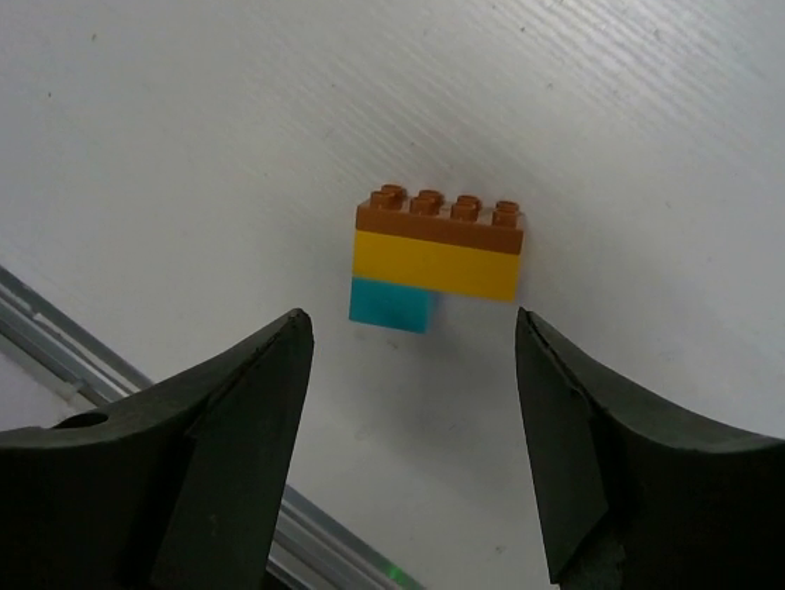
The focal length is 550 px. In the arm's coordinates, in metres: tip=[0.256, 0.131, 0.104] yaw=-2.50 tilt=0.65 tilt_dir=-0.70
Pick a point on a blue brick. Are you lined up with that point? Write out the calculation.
Blue brick: pixel (384, 304)
Going straight down, the gripper lands at: (448, 262)
Offset right in the picture ≈ -0.026 m
Offset up in the picture ≈ -0.019 m
Picture right, in the arm's axes = (cos(yaw), sin(yaw)) = (cos(-2.50), sin(-2.50)) = (-0.801, -0.598)
Picture up, in the arm's axes = (-sin(yaw), cos(yaw)) = (0.598, -0.801)
Move = offset right × picture right + offset up × picture up = -0.026 × (-0.801, -0.598) + (-0.019) × (0.598, -0.801) = (0.009, 0.031) m
Goal = tip + move = (0.256, 0.131) + (0.009, 0.031) = (0.265, 0.162) m
Length of the move = √(0.009² + 0.031²) = 0.032 m
Lined up (within 0.02 m)? 0.032 ≥ 0.02, so no
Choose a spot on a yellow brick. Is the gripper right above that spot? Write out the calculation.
Yellow brick: pixel (425, 265)
Going straight down, the gripper lands at: (448, 262)
Offset right in the picture ≈ -0.009 m
Offset up in the picture ≈ -0.002 m
Picture right, in the arm's axes = (cos(yaw), sin(yaw)) = (cos(-2.50), sin(-2.50)) = (-0.801, -0.598)
Picture up, in the arm's axes = (-sin(yaw), cos(yaw)) = (0.598, -0.801)
Move = offset right × picture right + offset up × picture up = -0.009 × (-0.801, -0.598) + (-0.002) × (0.598, -0.801) = (0.006, 0.007) m
Goal = tip + move = (0.256, 0.131) + (0.006, 0.007) = (0.262, 0.138) m
Length of the move = √(0.006² + 0.007²) = 0.009 m
Lined up (within 0.02 m)? 0.009 < 0.02, so yes
